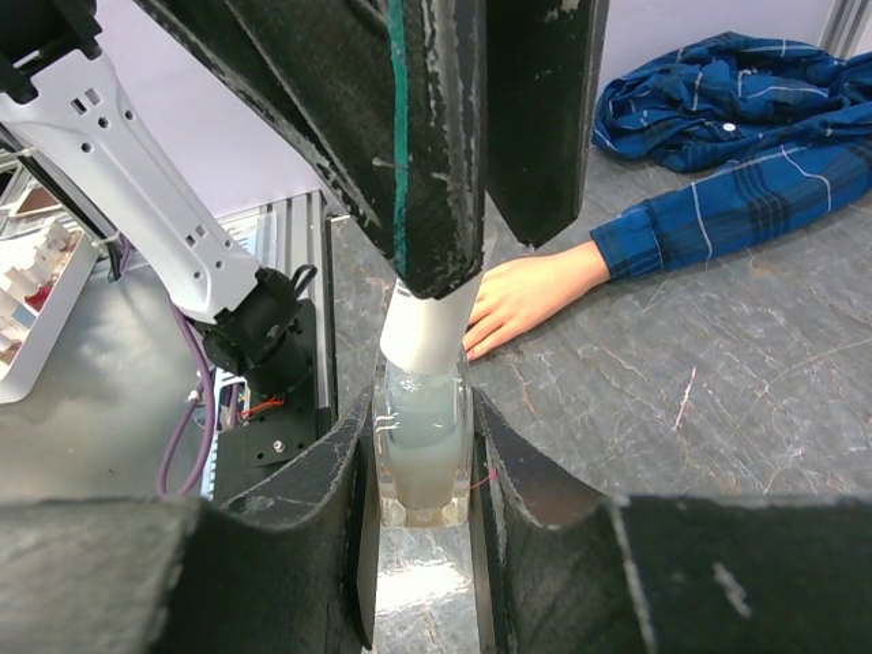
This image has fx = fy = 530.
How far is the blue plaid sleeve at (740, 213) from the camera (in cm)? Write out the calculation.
Real span ≈ 8.3 cm
Edges: (723, 167), (752, 244)
Apparent span = sqrt((752 - 723)^2 + (244 - 167)^2) = 82 px
Distance from the camera = focal length * real span / apparent span = 530 * 8.3 / 82 = 53.6 cm
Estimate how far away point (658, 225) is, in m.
0.51
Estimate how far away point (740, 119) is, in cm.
58.9
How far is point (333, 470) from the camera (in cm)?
9.7
